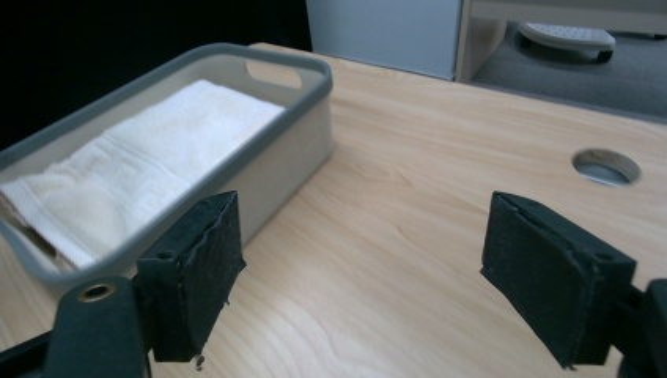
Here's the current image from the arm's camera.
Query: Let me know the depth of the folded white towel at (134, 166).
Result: approx. 29 cm
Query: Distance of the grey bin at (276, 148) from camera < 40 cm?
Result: yes
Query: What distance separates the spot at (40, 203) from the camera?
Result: approx. 27 cm
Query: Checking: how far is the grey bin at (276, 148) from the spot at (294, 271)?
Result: approx. 10 cm
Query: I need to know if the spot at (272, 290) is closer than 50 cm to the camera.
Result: yes
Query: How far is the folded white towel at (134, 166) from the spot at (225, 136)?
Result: approx. 8 cm
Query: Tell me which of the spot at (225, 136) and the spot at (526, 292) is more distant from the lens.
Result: the spot at (225, 136)
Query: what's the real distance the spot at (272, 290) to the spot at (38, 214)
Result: approx. 20 cm
